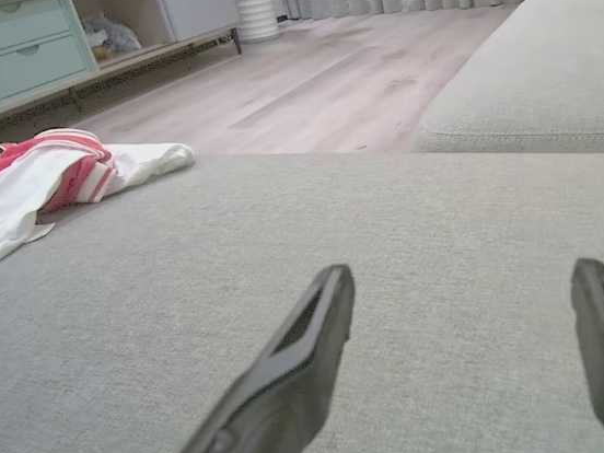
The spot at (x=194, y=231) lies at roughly 40.5 cm from the camera.
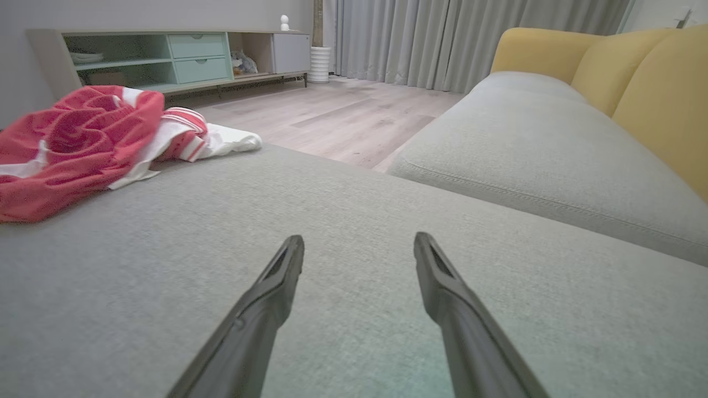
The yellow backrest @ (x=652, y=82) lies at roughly 84.9 cm from the camera.
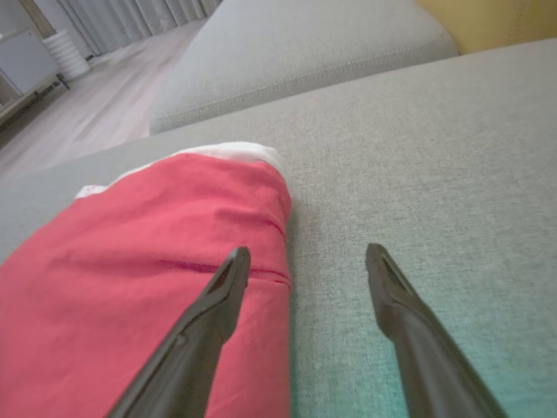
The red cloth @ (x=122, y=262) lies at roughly 13.1 cm from the camera.
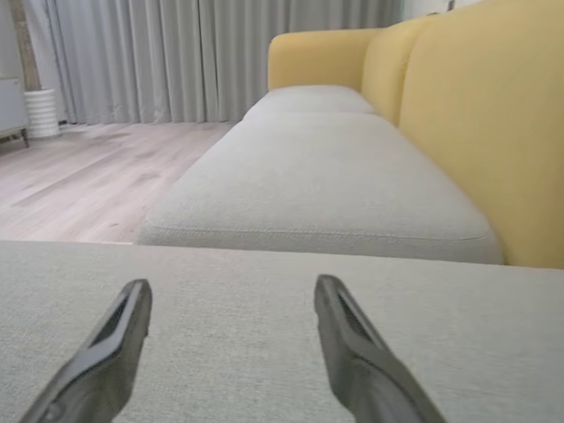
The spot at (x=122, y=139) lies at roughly 306.7 cm from the camera.
